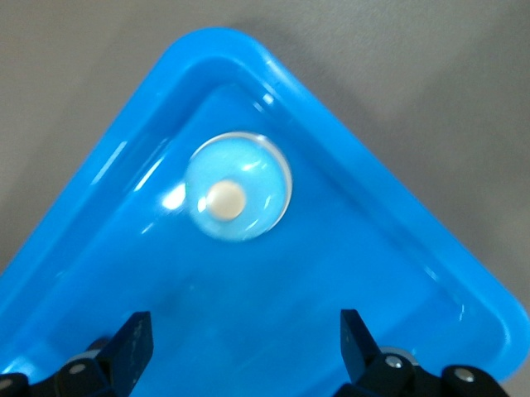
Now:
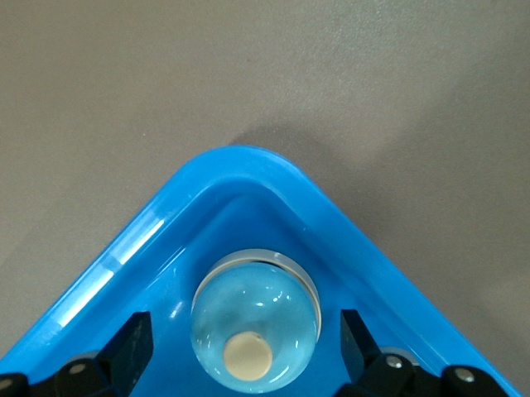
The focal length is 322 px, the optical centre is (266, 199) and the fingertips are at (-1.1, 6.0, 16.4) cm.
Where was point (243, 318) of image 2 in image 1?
[224, 174]
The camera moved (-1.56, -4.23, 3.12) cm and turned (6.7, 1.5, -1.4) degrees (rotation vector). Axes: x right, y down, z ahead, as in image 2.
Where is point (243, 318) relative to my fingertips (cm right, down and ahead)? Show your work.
Match in image 1: (224, 174)
Lens distortion: small
Corrected for the turn = (224, 174) rotated by (-6.7, -1.5, 1.4) degrees = (216, 211)
Disparity in y = 211 - 318 = -107 px
Pixels from centre = 211 - 199 = 12 px
Depth = (focal length × move down - pixels from centre × move ahead) / disparity = (322 × (-4.23) - 12 × 3.12) / (-107) = (-1362.06 - 37.44) / (-107) = -1399.5 / (-107) = 13.1 cm
Right of the camera = (x - centre x) × depth / focal length = (243 - 266) × 13.1 / 322 = -0.9 cm
Down from the camera = (y - centre y) × depth / focal length = (318 - 199) × 13.1 / 322 = 4.8 cm
From the fingertips = (right, down, depth) - fingertips = (-0.9, 4.8, 13.1) - (-1.1, 6.0, 16.4) = (0.2, -1.2, -3.3) cm
Would the fingertips close on that exact spot? maybe
